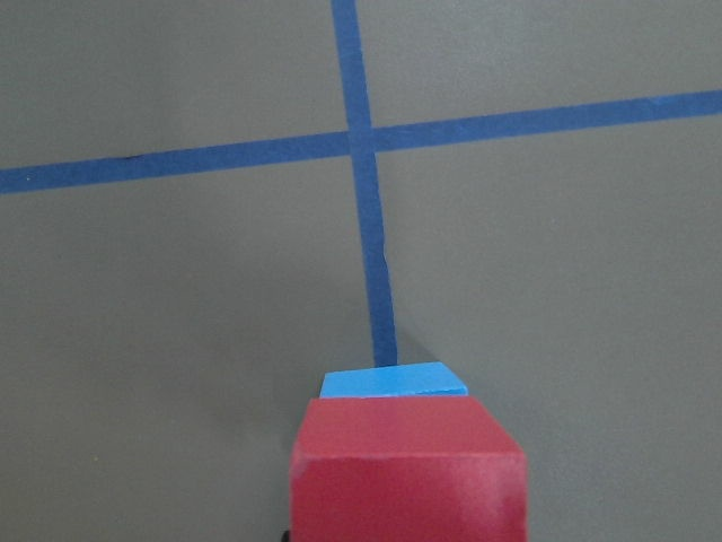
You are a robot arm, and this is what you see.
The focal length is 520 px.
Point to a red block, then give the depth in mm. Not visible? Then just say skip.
(408, 471), 109 millimeters
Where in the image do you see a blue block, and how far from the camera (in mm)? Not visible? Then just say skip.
(393, 382), 189 millimeters
